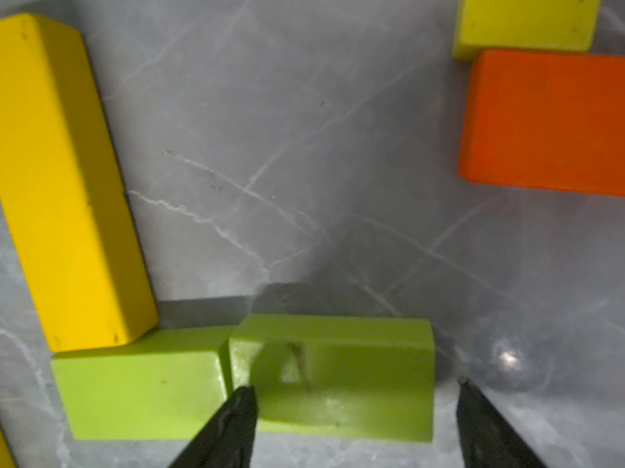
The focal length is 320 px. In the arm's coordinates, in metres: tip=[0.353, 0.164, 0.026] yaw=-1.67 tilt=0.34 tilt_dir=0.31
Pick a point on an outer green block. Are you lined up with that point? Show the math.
Outer green block: pixel (335, 378)
Where the gripper would land: (344, 407)
Error right in the picture ≈ -0.002 m
Error up in the picture ≈ 0.011 m
Picture right, in the arm's axes = (cos(yaw), sin(yaw)) = (cos(-1.67), sin(-1.67)) = (-0.099, -0.995)
Picture up, in the arm's axes = (-sin(yaw), cos(yaw)) = (0.995, -0.099)
Move = error right × picture right + error up × picture up = -0.002 × (-0.099, -0.995) + 0.011 × (0.995, -0.099) = (0.011, 0.001) m
Target = tip + move = (0.353, 0.164) + (0.011, 0.001) = (0.364, 0.165) m
Distance to move = √(0.011² + 0.001²) = 0.011 m
Lined up (within 0.02 m)? 0.011 < 0.02, so yes
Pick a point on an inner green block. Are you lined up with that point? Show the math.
Inner green block: pixel (143, 384)
Where the gripper would land: (344, 407)
Error right in the picture ≈ -0.064 m
Error up in the picture ≈ 0.002 m
Picture right, in the arm's axes = (cos(yaw), sin(yaw)) = (cos(-1.67), sin(-1.67)) = (-0.099, -0.995)
Picture up, in the arm's axes = (-sin(yaw), cos(yaw)) = (0.995, -0.099)
Move = error right × picture right + error up × picture up = -0.064 × (-0.099, -0.995) + 0.002 × (0.995, -0.099) = (0.008, 0.063) m
Target = tip + move = (0.353, 0.164) + (0.008, 0.063) = (0.361, 0.227) m
Distance to move = √(0.008² + 0.063²) = 0.064 m
Lined up (within 0.02 m)? 0.064 ≥ 0.02, so no
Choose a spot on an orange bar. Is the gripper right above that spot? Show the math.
Orange bar: pixel (618, 126)
Where the gripper would land: (344, 407)
Error right in the picture ≈ 0.064 m
Error up in the picture ≈ 0.075 m
Picture right, in the arm's axes = (cos(yaw), sin(yaw)) = (cos(-1.67), sin(-1.67)) = (-0.099, -0.995)
Picture up, in the arm's axes = (-sin(yaw), cos(yaw)) = (0.995, -0.099)
Move = error right × picture right + error up × picture up = 0.064 × (-0.099, -0.995) + 0.075 × (0.995, -0.099) = (0.068, -0.071) m
Target = tip + move = (0.353, 0.164) + (0.068, -0.071) = (0.421, 0.093) m
Distance to move = √(0.068² + (-0.071)²) = 0.098 m
Lined up (within 0.02 m)? 0.098 ≥ 0.02, so no
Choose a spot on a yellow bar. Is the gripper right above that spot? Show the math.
Yellow bar: pixel (48, 182)
Where the gripper would land: (344, 407)
Error right in the picture ≈ -0.087 m
Error up in the picture ≈ 0.061 m
Picture right, in the arm's axes = (cos(yaw), sin(yaw)) = (cos(-1.67), sin(-1.67)) = (-0.099, -0.995)
Picture up, in the arm's axes = (-sin(yaw), cos(yaw)) = (0.995, -0.099)
Move = error right × picture right + error up × picture up = -0.087 × (-0.099, -0.995) + 0.061 × (0.995, -0.099) = (0.069, 0.081) m
Target = tip + move = (0.353, 0.164) + (0.069, 0.081) = (0.422, 0.245) m
Distance to move = √(0.069² + 0.081²) = 0.106 m
Lined up (within 0.02 m)? 0.106 ≥ 0.02, so no
